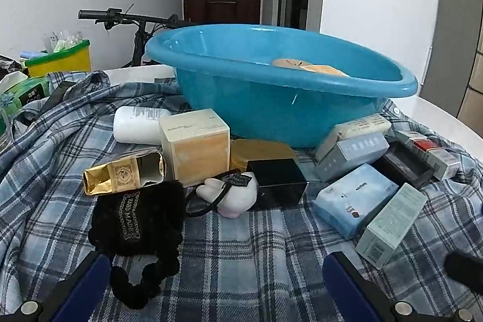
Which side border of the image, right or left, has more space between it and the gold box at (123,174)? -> Right
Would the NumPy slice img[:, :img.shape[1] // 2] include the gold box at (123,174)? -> Yes
